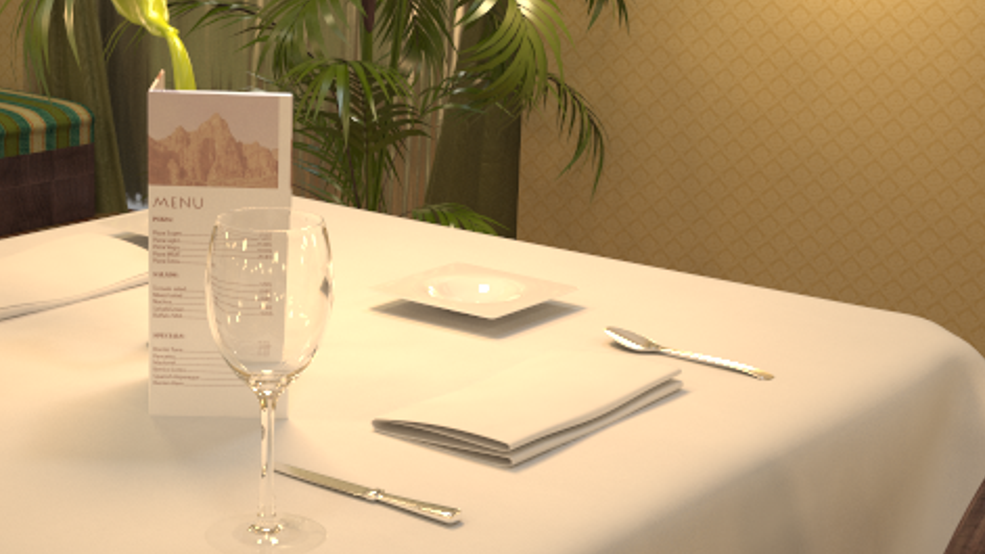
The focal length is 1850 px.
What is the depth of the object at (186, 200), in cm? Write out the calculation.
Edge pixels: (218, 90), (218, 415)
Real span: about 27.1 cm
Apparent span = 415 - 90 = 325 px
Depth = focal length * real span / apparent span = 1850 * 27.1 / 325 = 154.3 cm
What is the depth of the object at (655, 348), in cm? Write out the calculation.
Edge pixels: (606, 332), (771, 379)
Real span: about 16.3 cm
Apparent span = sqrt((771 - 606)^2 + (379 - 332)^2) = 172 px
Depth = focal length * real span / apparent span = 1850 * 16.3 / 172 = 175.3 cm
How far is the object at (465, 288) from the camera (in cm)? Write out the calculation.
Edge pixels: (379, 288), (573, 291)
Real span: about 19.9 cm
Apparent span = sqrt((573 - 379)^2 + (291 - 288)^2) = 194 px
Depth = focal length * real span / apparent span = 1850 * 19.9 / 194 = 189.8 cm
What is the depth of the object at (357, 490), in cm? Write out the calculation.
Edge pixels: (277, 470), (460, 518)
Real span: about 14.2 cm
Apparent span = sqrt((460 - 277)^2 + (518 - 470)^2) = 189 px
Depth = focal length * real span / apparent span = 1850 * 14.2 / 189 = 139.0 cm
